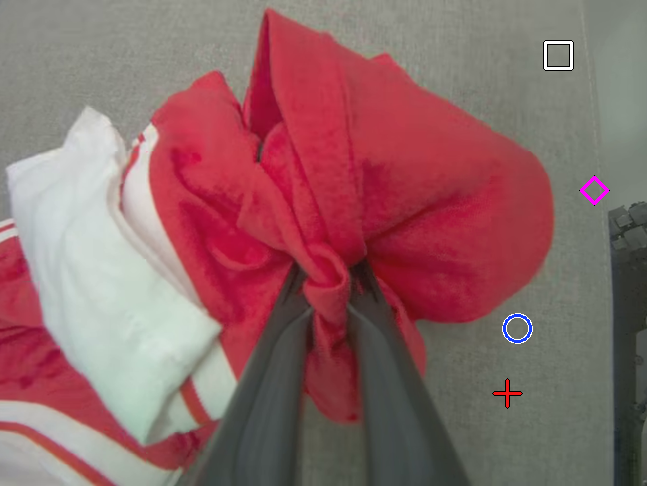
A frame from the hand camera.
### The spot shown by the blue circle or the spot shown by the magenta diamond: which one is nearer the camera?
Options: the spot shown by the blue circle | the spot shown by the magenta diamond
the spot shown by the blue circle

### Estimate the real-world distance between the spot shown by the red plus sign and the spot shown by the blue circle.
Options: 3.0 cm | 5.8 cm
3.0 cm

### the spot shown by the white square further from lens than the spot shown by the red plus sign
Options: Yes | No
Yes

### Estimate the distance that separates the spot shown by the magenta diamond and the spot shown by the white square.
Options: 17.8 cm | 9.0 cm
9.0 cm

